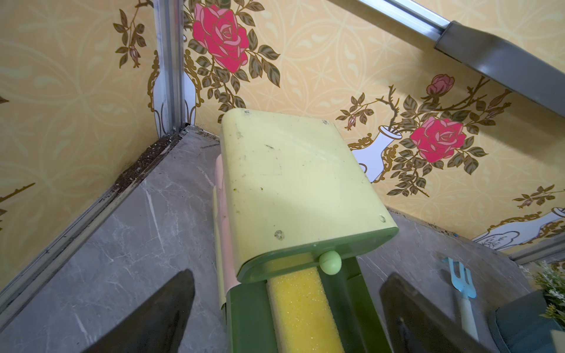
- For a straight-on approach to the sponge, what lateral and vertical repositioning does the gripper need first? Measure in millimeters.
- Right by 24 mm / down by 172 mm
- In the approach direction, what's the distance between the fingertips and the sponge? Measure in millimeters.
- 84 mm
